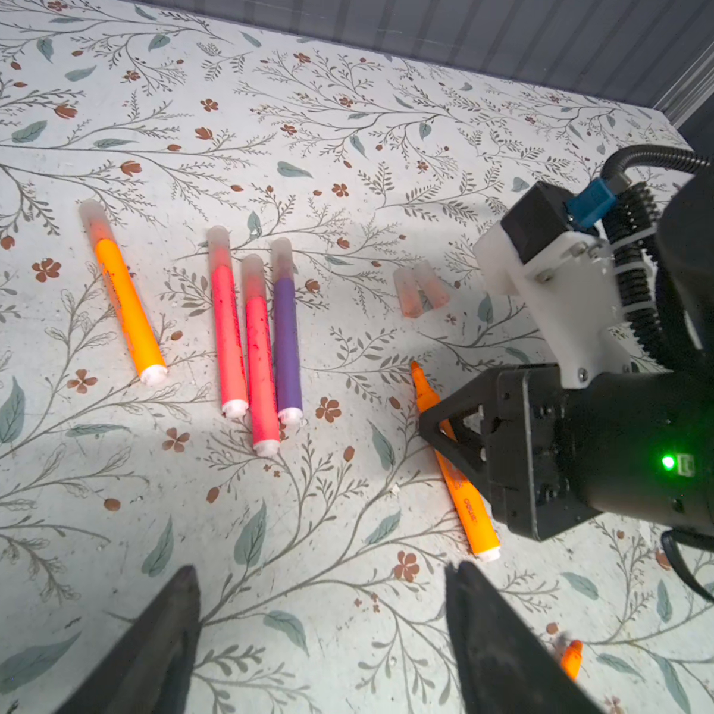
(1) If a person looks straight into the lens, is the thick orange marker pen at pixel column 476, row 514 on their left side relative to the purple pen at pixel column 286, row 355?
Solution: Yes.
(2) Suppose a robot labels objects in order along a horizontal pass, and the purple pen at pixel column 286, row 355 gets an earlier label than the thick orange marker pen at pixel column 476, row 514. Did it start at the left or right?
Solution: Left.
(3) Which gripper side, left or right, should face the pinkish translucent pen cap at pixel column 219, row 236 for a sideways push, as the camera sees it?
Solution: Left.
